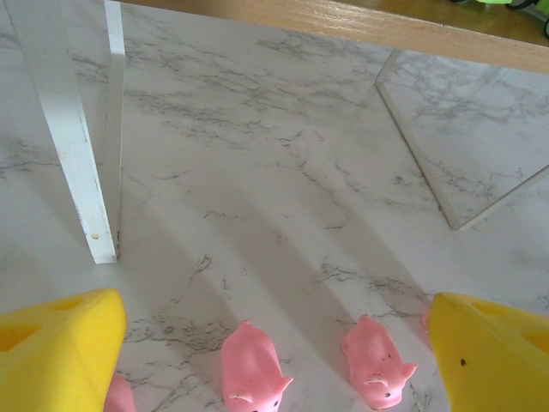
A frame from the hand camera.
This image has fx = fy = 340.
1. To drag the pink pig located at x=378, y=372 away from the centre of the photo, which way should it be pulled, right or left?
right
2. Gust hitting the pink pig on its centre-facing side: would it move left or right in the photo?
right
